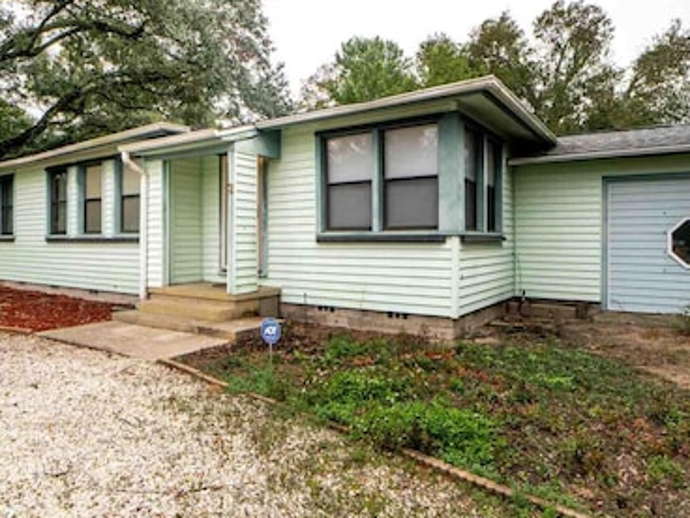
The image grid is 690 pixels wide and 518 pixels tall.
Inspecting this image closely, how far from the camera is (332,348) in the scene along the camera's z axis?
17.4 feet

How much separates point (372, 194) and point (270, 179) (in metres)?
1.68

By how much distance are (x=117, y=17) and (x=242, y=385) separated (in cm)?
1151

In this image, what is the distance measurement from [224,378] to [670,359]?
457 cm

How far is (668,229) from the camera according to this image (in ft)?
22.9

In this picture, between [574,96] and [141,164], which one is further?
[574,96]

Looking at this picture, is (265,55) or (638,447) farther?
(265,55)

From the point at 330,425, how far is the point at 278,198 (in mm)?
4075

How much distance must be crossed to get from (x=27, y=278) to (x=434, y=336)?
30.0ft

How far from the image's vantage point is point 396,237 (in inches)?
233

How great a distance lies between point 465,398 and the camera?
3.93 m

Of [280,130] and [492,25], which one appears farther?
[492,25]

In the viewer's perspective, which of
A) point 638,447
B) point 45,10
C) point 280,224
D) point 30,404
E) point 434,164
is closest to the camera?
point 638,447

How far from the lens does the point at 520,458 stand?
301 cm

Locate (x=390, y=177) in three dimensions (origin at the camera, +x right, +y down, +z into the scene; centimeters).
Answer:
(56, -105, 607)

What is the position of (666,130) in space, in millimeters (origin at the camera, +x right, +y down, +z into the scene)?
(5508, -2255, 8490)

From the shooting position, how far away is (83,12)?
460 inches

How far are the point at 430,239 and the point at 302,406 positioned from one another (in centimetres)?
275

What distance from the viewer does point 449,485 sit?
9.03ft

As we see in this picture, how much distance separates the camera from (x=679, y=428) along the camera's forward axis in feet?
11.5

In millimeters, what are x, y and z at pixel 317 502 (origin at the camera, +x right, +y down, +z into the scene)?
(-147, 1198, 2543)

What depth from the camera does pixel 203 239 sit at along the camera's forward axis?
7.91 m

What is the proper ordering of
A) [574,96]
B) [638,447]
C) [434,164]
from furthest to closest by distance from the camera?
[574,96], [434,164], [638,447]
